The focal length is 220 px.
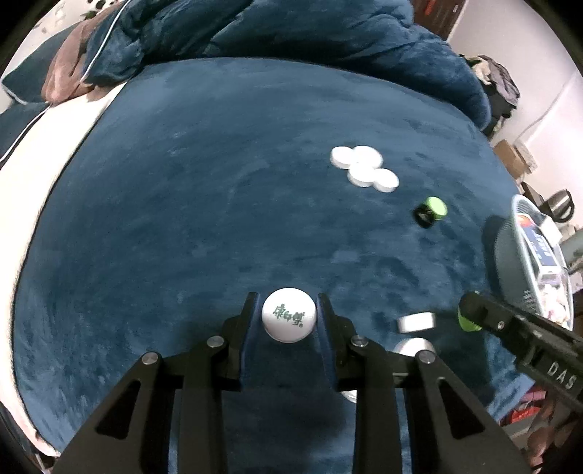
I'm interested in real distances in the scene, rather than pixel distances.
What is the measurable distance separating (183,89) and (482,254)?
1.840 feet

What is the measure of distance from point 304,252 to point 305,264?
1.1cm

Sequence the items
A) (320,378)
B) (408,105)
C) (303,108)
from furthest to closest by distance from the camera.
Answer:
(408,105) > (303,108) > (320,378)

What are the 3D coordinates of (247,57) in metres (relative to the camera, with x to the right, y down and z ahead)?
(-0.116, -0.487, 0.433)

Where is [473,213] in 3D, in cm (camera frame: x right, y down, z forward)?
(30.2, -4.6, 27.5)

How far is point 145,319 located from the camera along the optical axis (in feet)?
0.447

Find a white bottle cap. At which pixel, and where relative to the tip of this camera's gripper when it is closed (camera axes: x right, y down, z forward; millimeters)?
[289,320], offset (-1, 6, -21)

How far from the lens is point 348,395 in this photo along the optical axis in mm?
133

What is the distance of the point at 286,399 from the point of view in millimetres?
127

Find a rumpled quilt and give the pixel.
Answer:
(254,32)

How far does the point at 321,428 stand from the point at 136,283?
7.16 inches

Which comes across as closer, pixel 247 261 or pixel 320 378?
pixel 320 378

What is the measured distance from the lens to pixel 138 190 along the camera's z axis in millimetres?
191

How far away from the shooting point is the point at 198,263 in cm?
16.6

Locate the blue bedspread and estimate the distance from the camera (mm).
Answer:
(182, 218), 182 mm

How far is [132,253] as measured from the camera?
15.9 centimetres

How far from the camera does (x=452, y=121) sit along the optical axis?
470 millimetres

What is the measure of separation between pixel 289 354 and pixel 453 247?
232mm

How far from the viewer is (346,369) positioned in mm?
68

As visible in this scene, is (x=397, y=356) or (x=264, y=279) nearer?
(x=397, y=356)
